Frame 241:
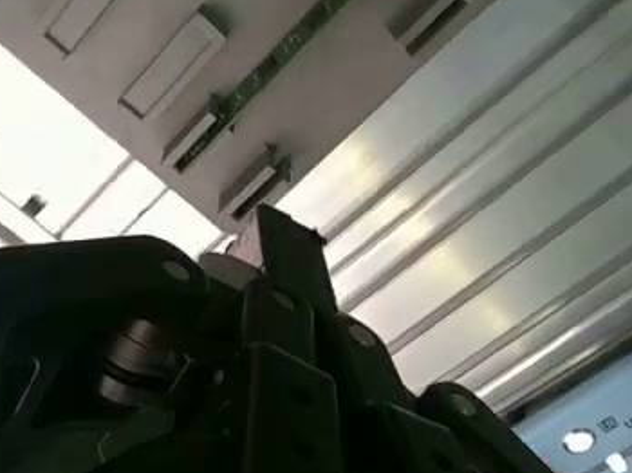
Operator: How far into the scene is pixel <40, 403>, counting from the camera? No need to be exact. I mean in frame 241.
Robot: 96 mm.
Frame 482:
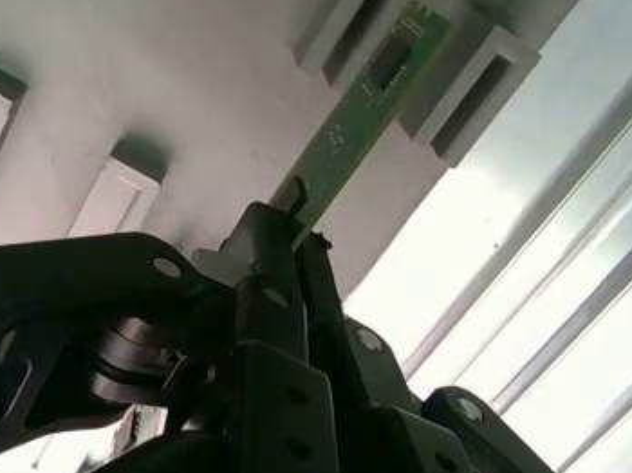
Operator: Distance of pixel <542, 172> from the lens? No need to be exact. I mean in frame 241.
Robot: 369 mm.
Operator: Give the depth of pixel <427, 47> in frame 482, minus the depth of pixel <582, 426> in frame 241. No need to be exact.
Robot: -243 mm.
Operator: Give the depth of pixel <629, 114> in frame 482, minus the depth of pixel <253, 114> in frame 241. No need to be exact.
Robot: -109 mm.
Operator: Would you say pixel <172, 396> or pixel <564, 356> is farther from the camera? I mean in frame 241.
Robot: Pixel <564, 356>.
